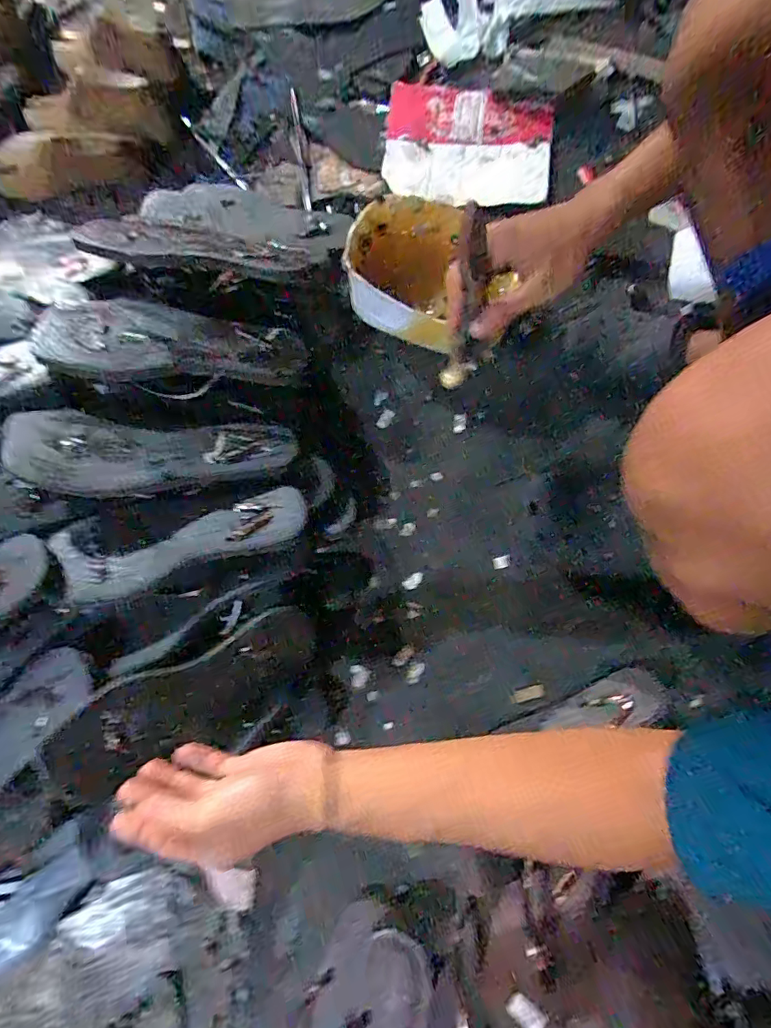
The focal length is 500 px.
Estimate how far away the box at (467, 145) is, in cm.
69.4
